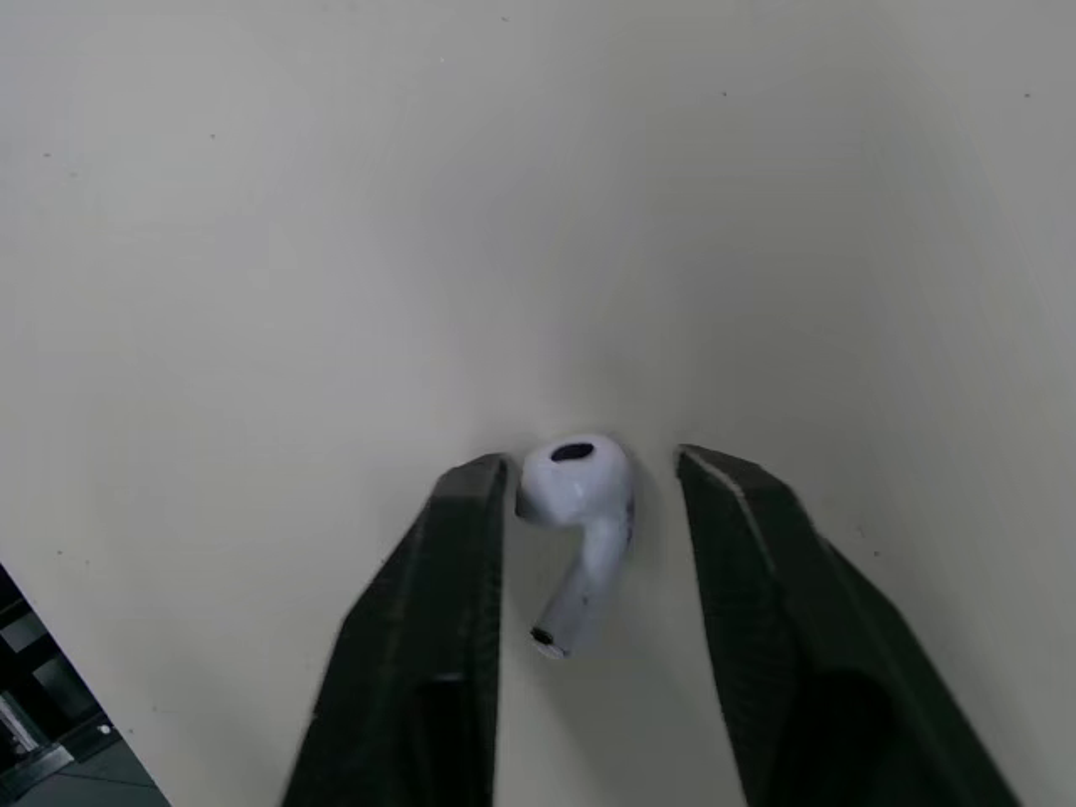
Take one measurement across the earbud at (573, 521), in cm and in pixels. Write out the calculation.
Actual size ≈ 3.1 cm
Endpoints: (564, 657), (579, 435)
Size in pixels = √((579 - 564)² + (657 - 435)²) = 223 px
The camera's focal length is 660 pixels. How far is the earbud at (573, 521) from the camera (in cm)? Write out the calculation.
Distance = focal length × actual size / size in pixels = 660 × 3.1 / 223 = 9.2 cm
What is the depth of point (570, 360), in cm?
10.0
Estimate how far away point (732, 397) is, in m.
0.096
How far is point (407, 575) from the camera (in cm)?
6.9
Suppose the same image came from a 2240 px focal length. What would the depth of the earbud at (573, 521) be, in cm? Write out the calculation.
Distance = focal length × actual size / size in pixels = 2240 × 3.1 / 223 = 31.1 cm
